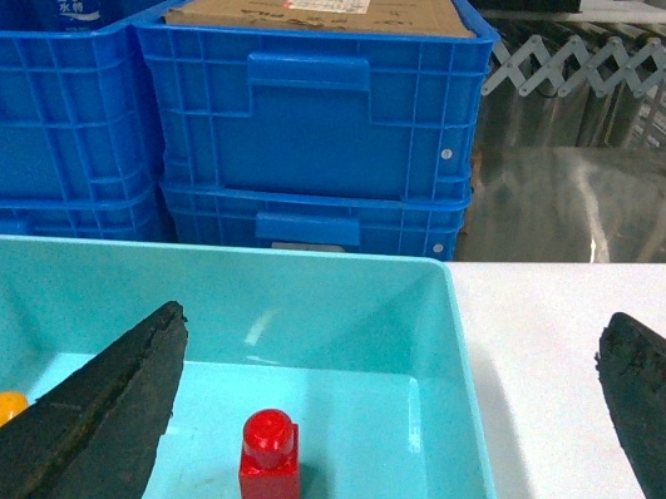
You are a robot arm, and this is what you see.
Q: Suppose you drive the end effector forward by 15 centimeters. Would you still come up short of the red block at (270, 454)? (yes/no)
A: no
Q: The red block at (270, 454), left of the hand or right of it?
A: left
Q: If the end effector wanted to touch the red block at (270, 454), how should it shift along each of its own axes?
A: left 4.9 centimeters, then down 16.2 centimeters, then forward 7.9 centimeters
